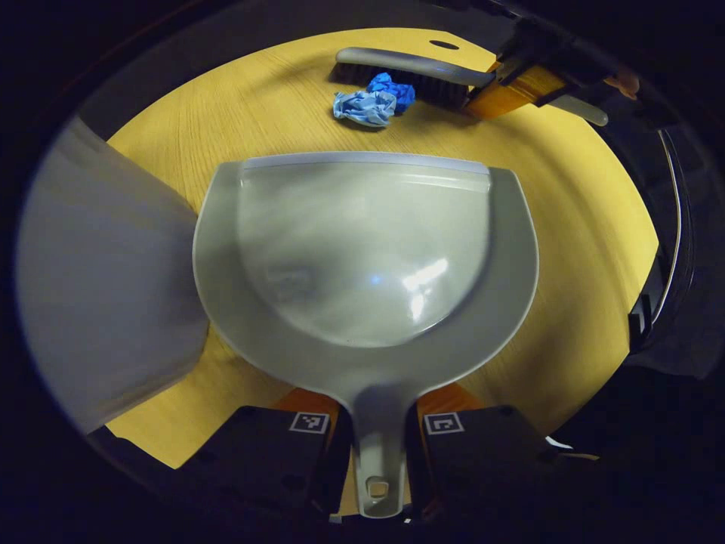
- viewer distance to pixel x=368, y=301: 13.5 cm.
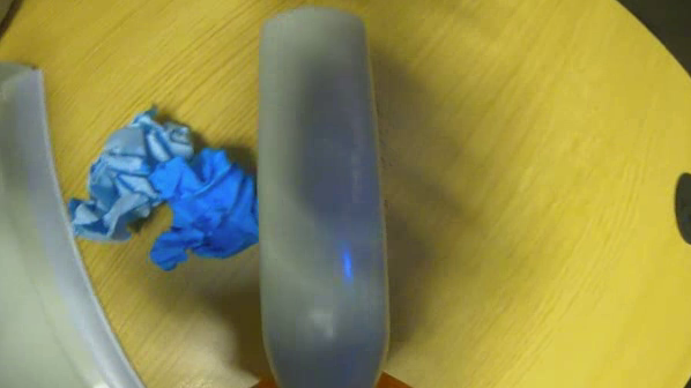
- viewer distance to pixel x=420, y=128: 15.0 cm.
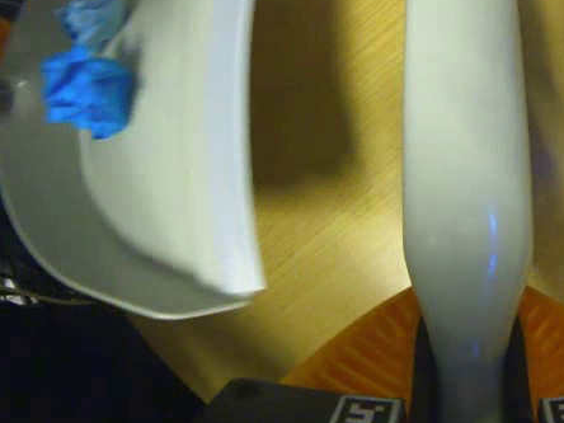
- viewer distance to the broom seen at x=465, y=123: 8.4 cm.
